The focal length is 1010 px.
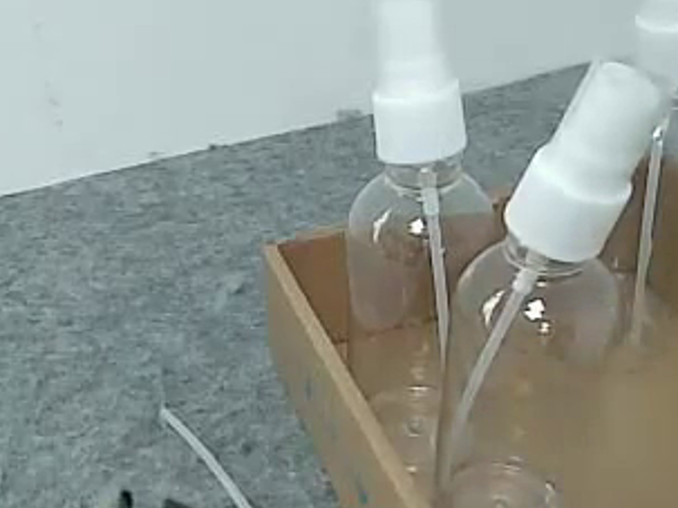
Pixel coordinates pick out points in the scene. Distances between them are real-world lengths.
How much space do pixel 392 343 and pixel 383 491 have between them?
0.173ft

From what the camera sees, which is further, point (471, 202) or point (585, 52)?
point (585, 52)

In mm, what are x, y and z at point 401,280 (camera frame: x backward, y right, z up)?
(-266, 16, -7)

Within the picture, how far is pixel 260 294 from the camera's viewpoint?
35.8 cm

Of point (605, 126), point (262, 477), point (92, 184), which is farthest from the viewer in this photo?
point (92, 184)

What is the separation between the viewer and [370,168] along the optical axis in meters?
0.420

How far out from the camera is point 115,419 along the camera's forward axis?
31.0 centimetres

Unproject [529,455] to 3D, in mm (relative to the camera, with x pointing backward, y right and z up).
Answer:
(-295, 55, -58)

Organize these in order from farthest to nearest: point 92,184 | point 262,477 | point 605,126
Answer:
point 92,184 > point 262,477 > point 605,126

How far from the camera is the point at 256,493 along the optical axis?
11.25 inches

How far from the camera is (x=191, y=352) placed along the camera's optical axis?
334 mm

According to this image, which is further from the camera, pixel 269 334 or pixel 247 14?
pixel 247 14

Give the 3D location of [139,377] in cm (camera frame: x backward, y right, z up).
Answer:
(-32.5, -6.5, -4.0)

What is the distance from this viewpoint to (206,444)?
0.301 m

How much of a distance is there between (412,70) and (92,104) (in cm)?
22.7

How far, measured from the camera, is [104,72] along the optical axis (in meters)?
0.429

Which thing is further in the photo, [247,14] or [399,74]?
[247,14]

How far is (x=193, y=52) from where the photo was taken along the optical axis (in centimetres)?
43.9

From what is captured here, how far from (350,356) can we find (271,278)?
37 millimetres

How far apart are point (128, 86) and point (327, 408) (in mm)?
217

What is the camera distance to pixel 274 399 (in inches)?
12.41

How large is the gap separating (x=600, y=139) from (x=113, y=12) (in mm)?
269

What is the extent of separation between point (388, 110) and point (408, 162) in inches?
0.51
